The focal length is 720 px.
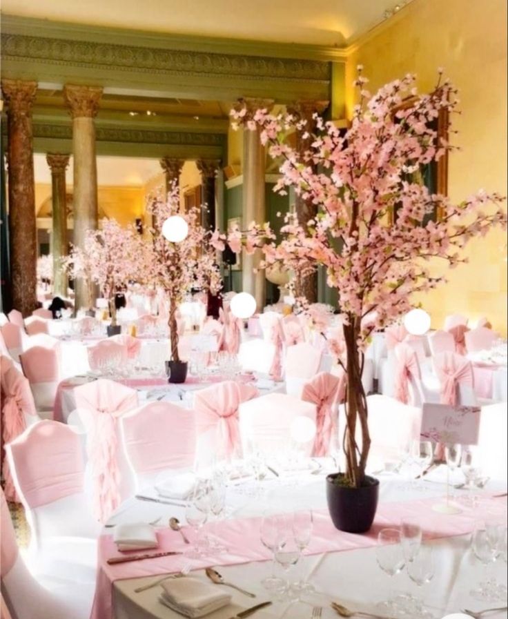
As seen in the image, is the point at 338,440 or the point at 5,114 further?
the point at 5,114

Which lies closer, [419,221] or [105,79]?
[419,221]

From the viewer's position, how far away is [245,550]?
7.02 ft

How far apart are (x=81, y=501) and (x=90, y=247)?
280 cm

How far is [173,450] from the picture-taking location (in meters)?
3.46

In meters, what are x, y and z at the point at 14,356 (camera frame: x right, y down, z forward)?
(-2.13, 0.42, 6.39)

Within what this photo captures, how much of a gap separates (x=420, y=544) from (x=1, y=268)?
361 centimetres

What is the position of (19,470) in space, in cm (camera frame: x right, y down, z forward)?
(-91, 63, 279)

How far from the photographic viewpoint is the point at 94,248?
213 inches

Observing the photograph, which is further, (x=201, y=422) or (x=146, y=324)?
(x=146, y=324)

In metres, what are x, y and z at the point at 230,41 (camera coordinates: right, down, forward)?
(-0.13, -1.48, 3.98)

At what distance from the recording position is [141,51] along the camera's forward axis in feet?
14.1

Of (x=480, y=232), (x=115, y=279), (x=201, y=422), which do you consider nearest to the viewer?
(x=480, y=232)

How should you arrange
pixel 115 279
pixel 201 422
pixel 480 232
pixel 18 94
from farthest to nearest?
pixel 18 94 > pixel 115 279 > pixel 201 422 > pixel 480 232

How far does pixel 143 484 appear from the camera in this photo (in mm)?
3330

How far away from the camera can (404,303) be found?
206 centimetres

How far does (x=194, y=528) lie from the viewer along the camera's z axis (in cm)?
225

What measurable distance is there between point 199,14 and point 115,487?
2456 mm

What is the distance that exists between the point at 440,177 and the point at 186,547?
143cm

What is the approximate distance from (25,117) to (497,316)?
190 inches

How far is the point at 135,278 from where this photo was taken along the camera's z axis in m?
5.05

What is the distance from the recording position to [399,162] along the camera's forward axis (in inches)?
79.7

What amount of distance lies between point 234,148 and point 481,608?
316 cm
